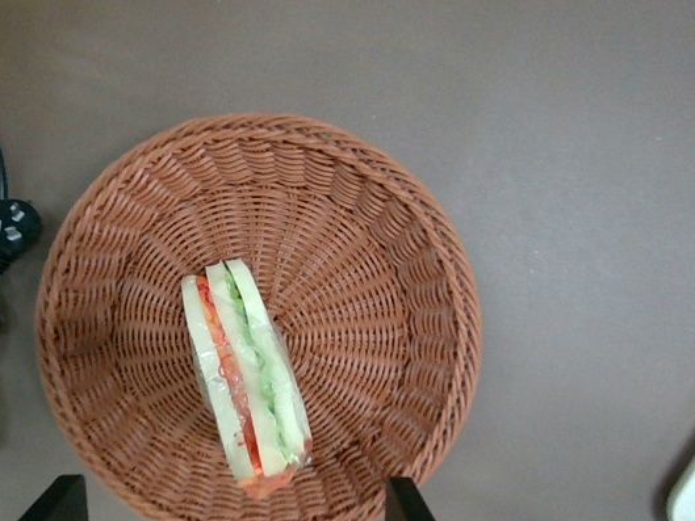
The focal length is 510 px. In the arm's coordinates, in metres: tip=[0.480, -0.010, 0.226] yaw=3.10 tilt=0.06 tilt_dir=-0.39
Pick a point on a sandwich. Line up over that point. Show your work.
Sandwich: pixel (245, 381)
Going straight down, the gripper lands at: (268, 376)
Gap right in the image: about -0.014 m
Gap up in the image: about -0.003 m
Image right, in the arm's axes = (cos(yaw), sin(yaw)) = (cos(3.10), sin(3.10)) = (-0.999, 0.042)
Image up, in the arm's axes = (-sin(yaw), cos(yaw)) = (-0.042, -0.999)
Move = gap right * image right + gap up * image up = -0.014 * (-0.999, 0.042) + (-0.003) * (-0.042, -0.999) = (0.014, 0.002) m
Goal = tip + move = (0.480, -0.010) + (0.014, 0.002) = (0.494, -0.008) m
Distance to move = sqrt(0.014^2 + 0.002^2) = 0.014 m
Lined up before the move (within 0.02 m)? 0.014 < 0.02, so yes
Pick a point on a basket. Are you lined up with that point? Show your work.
Basket: pixel (380, 235)
Going straight down, the gripper lands at: (268, 376)
Gap right in the image: about 0.075 m
Gap up in the image: about 0.082 m
Image right, in the arm's axes = (cos(yaw), sin(yaw)) = (cos(3.10), sin(3.10)) = (-0.999, 0.042)
Image up, in the arm's axes = (-sin(yaw), cos(yaw)) = (-0.042, -0.999)
Move = gap right * image right + gap up * image up = 0.075 * (-0.999, 0.042) + 0.082 * (-0.042, -0.999) = (-0.078, -0.079) m
Goal = tip + move = (0.480, -0.010) + (-0.078, -0.079) = (0.402, -0.089) m
Distance to move = sqrt((-0.078)^2 + (-0.079)^2) = 0.111 m
Lined up (within 0.02 m)? 0.111 >= 0.02, so no
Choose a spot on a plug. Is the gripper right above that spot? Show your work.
Plug: pixel (12, 227)
Going straight down, the gripper lands at: (268, 376)
Gap right in the image: about -0.181 m
Gap up in the image: about 0.092 m
Image right, in the arm's axes = (cos(yaw), sin(yaw)) = (cos(3.10), sin(3.10)) = (-0.999, 0.042)
Image up, in the arm's axes = (-sin(yaw), cos(yaw)) = (-0.042, -0.999)
Move = gap right * image right + gap up * image up = -0.181 * (-0.999, 0.042) + 0.092 * (-0.042, -0.999) = (0.177, -0.100) m
Goal = tip + move = (0.480, -0.010) + (0.177, -0.100) = (0.657, -0.110) m
Distance to move = sqrt(0.177^2 + (-0.100)^2) = 0.203 m
Lined up (within 0.02 m)? 0.203 >= 0.02, so no
